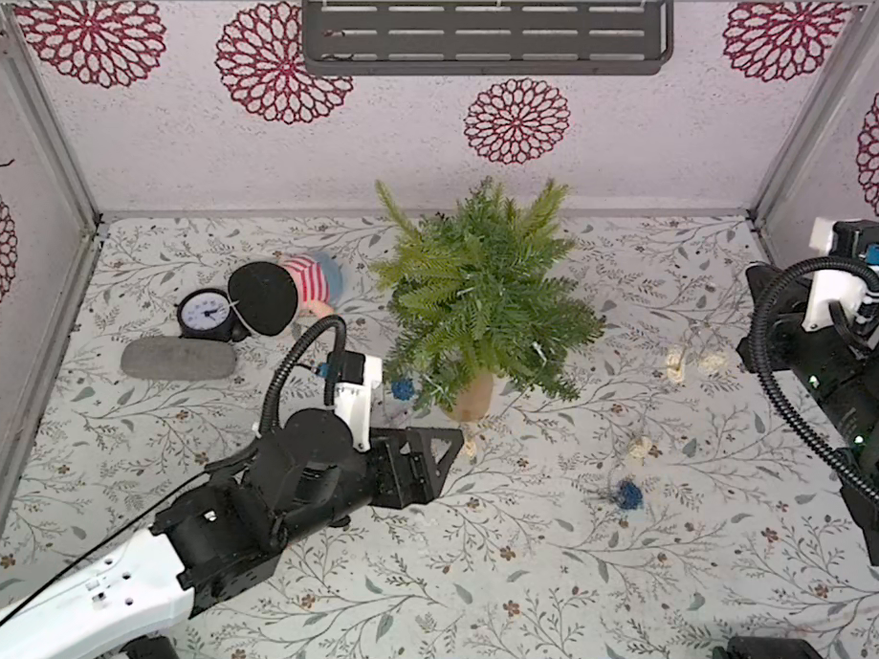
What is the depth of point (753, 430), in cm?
98.2
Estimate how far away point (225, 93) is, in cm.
108.9
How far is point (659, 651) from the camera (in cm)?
80.5
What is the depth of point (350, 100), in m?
1.107
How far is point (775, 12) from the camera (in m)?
1.003
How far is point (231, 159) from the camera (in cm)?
119.8
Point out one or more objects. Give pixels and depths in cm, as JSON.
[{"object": "small green christmas tree", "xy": [481, 297], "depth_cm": 74.9}, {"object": "black alarm clock", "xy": [202, 313], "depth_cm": 107.2}, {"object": "grey fabric glasses case", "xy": [159, 358], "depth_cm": 101.8}]
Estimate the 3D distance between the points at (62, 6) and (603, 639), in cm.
106.6
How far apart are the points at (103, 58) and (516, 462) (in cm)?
82.3
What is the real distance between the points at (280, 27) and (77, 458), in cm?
65.6
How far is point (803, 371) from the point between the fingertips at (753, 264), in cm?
12.9
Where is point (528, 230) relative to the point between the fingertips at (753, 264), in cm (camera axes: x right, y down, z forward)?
-19.0, -4.1, 11.9
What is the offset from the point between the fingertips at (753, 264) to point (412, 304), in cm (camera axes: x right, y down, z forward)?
-31.9, 4.0, 7.9
